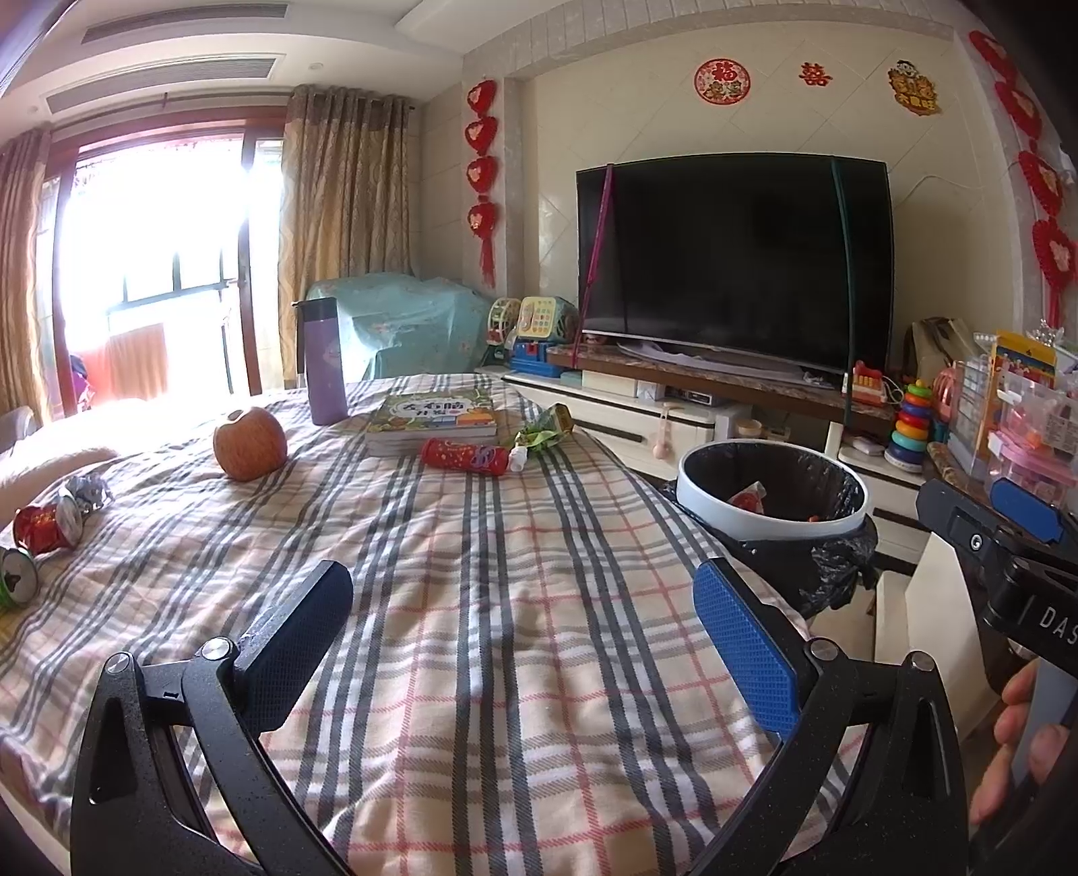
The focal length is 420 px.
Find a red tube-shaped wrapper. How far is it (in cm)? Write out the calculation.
Position in the image: (465, 457)
Edge pixels: (420, 451), (509, 463)
Size in pixels = √((509 - 420)² + (463 - 451)²) = 90 px
True size ≈ 9.8 cm
Distance = focal length × true size / size in pixels = 420 × 9.8 / 90 = 45.7 cm
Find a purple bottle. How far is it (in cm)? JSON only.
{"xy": [325, 361], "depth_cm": 57.3}
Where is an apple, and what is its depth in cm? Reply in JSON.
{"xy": [250, 443], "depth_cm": 39.9}
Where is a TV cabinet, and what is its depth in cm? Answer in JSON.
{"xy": [647, 418], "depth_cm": 133.6}
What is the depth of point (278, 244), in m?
1.96
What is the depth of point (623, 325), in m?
1.56
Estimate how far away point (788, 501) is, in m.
0.41
